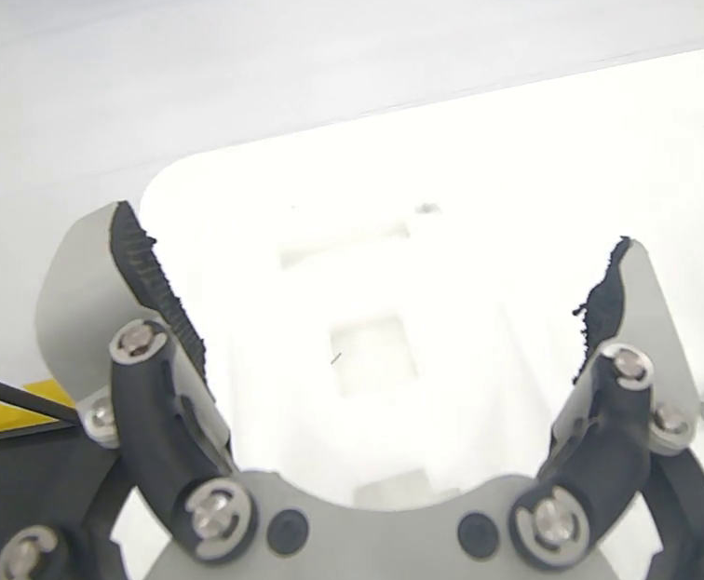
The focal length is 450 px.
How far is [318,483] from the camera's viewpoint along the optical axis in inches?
9.73

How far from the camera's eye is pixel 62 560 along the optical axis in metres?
0.07

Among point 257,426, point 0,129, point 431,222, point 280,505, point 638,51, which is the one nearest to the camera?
point 280,505

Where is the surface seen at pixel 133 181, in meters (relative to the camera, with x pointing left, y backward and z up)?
(0.613, -1.250, 0.304)

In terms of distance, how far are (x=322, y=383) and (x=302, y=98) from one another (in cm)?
122.4

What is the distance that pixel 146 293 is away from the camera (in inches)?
3.96

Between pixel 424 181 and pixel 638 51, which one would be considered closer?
pixel 424 181

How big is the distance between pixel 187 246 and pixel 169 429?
0.891ft

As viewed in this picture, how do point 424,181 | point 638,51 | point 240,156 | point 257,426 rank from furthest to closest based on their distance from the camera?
point 638,51
point 240,156
point 424,181
point 257,426

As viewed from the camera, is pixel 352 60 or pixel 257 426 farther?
pixel 352 60

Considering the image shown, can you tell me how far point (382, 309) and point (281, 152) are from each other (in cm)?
18.6

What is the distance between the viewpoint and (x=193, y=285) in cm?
31.0

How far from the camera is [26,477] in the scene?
0.89m

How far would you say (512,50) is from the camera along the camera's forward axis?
1281mm

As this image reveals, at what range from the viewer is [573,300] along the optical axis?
0.31 metres

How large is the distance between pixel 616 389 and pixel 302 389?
208 mm

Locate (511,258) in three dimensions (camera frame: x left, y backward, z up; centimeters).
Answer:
(-12.1, -33.0, 2.3)

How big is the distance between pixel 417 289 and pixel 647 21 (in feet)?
5.31

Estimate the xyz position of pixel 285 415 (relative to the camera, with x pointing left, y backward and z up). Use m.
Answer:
(0.037, -0.265, -0.069)

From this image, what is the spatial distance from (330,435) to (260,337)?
0.07 m

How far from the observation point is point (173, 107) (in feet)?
4.47

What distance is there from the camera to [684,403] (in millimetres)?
81

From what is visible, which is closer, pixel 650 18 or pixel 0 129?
pixel 650 18
